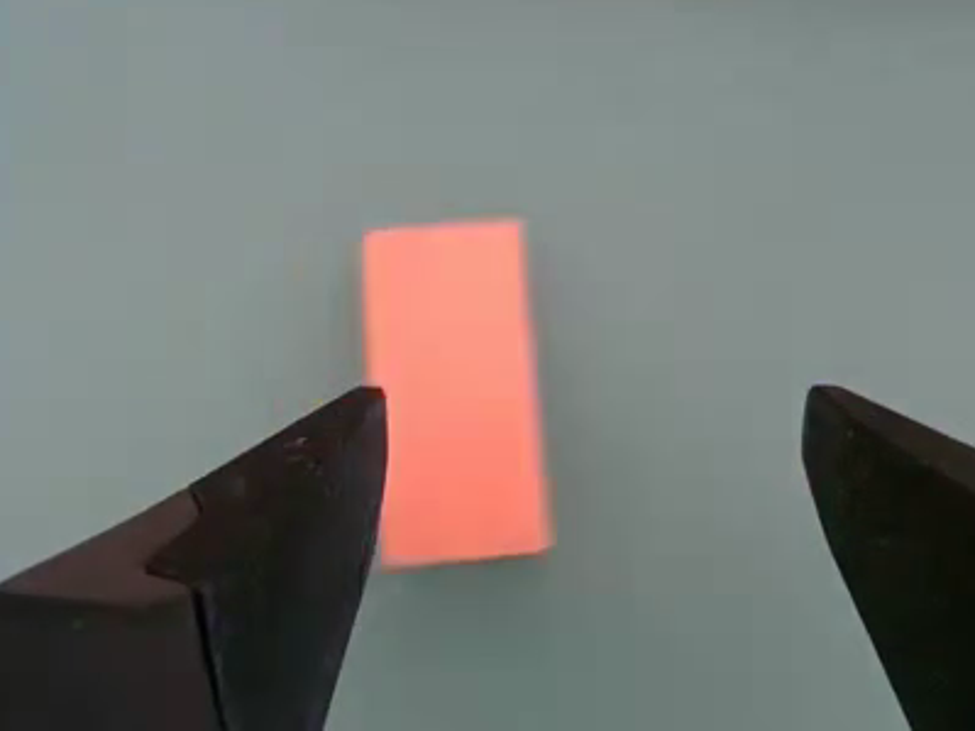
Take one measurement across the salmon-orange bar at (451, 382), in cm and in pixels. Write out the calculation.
Real size ≈ 5.8 cm
Endpoints: (437, 224), (468, 560)
Size in pixels = √((468 − 437)² + (560 − 224)²) = 337 px
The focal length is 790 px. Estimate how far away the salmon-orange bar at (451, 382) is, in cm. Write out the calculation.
Depth = focal length × real size / size in pixels = 790 × 5.8 / 337 = 13.6 cm
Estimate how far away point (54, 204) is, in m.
0.15
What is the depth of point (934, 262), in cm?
16.8
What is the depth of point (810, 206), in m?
0.17
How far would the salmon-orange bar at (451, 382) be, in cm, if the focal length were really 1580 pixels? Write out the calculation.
Depth = focal length × real size / size in pixels = 1580 × 5.8 / 337 = 27.2 cm
